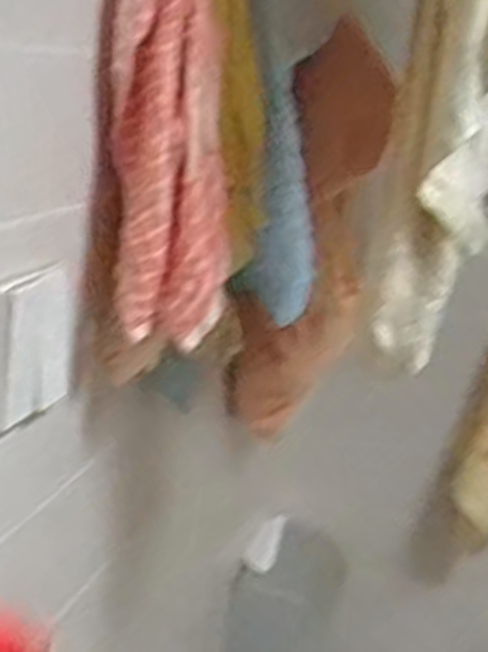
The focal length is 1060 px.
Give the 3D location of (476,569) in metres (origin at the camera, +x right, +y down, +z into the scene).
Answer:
(0.328, 0.343, 1.508)

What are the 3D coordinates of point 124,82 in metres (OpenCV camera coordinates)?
(-0.079, -0.162, 0.702)

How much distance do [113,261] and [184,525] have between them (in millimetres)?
721

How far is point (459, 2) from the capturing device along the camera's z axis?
2.063 ft

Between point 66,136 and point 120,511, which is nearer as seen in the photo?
point 66,136

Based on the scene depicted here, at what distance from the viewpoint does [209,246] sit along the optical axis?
2.396 ft

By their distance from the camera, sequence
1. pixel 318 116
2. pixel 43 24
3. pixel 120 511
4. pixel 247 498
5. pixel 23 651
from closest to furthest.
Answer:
pixel 23 651
pixel 43 24
pixel 120 511
pixel 318 116
pixel 247 498

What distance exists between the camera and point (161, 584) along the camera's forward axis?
146.2 cm

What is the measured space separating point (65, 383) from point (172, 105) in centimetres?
19.7

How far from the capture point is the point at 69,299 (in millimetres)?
693

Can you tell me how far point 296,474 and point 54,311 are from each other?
0.916m

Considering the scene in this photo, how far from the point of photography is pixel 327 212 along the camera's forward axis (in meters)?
1.150

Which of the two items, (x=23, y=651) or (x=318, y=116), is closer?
(x=23, y=651)

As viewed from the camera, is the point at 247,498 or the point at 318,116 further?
the point at 247,498

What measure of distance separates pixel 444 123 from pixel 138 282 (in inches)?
8.88

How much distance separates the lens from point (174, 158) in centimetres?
70.0

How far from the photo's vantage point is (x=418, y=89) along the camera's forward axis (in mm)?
657

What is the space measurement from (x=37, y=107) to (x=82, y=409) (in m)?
0.212

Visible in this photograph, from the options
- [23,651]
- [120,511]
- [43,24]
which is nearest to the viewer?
[23,651]

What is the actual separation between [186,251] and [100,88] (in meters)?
0.122

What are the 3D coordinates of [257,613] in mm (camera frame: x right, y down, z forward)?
(18, 371, 1397)

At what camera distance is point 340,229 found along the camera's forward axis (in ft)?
3.760

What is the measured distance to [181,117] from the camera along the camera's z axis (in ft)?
2.311
